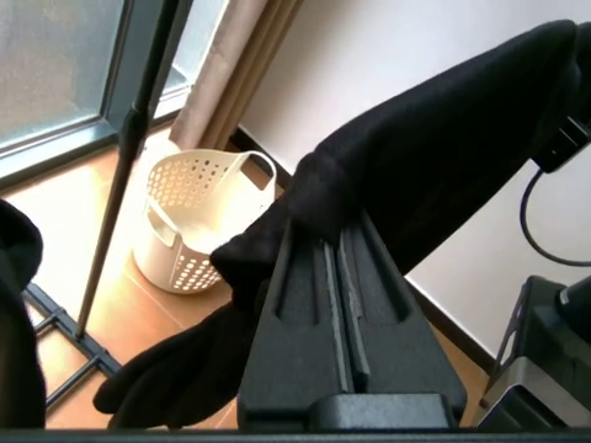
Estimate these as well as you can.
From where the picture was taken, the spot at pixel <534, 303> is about six hundred four millimetres away.
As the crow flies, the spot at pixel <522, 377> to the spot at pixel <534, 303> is one hundred fifty-five millimetres.
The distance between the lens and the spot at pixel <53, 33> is one thousand forty-one millimetres.
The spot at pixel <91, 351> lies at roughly one thousand fifty-nine millimetres from the camera.
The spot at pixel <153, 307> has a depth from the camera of one thousand two hundred thirty-one millimetres.
